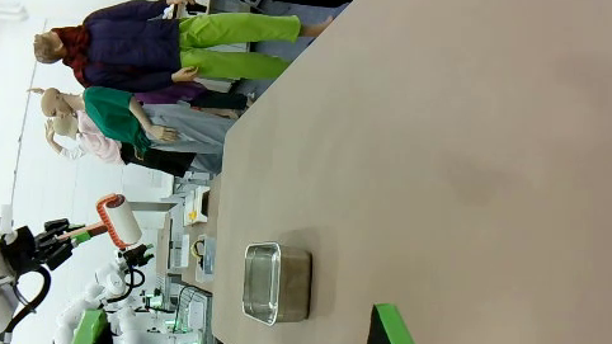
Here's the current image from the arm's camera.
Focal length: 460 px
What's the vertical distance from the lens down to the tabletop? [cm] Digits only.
29.6

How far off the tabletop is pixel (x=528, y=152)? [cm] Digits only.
0.0

